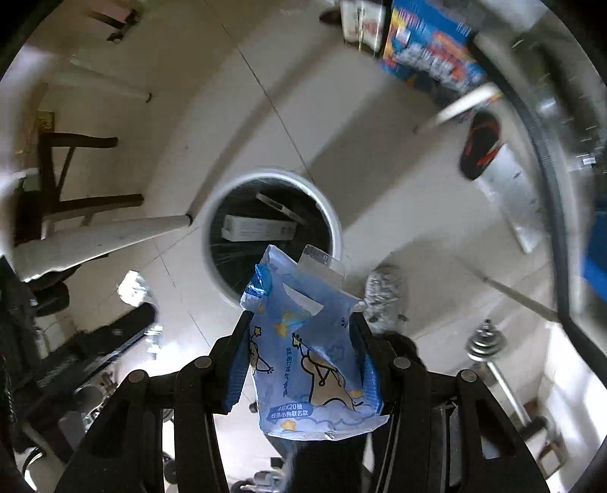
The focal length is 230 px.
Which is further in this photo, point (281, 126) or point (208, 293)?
point (208, 293)

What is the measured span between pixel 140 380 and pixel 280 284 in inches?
3.29

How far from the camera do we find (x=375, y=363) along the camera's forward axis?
0.078 metres

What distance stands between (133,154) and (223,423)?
1.318 meters

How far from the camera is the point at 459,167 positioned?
19.61 inches

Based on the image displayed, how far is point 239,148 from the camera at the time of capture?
0.601 meters

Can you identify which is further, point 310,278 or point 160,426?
point 310,278

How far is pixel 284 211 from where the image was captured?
0.481 m

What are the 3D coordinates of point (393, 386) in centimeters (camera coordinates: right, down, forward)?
(3.1, 4.4, 6.8)

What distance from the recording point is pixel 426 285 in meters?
0.596

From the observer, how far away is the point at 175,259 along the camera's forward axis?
732 mm

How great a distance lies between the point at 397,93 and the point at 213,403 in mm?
712

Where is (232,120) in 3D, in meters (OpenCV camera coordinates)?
(-0.212, -0.412, 0.582)

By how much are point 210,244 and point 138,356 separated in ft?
3.523

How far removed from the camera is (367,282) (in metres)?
0.617

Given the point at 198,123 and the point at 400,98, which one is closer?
the point at 400,98

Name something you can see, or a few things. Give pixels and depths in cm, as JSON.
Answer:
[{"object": "blue tissue packet", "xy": [307, 341], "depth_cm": 10.2}, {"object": "white table leg", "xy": [113, 235], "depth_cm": 38.2}, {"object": "dumbbell", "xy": [493, 348], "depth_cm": 47.7}]

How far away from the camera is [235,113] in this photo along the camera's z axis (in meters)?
0.576
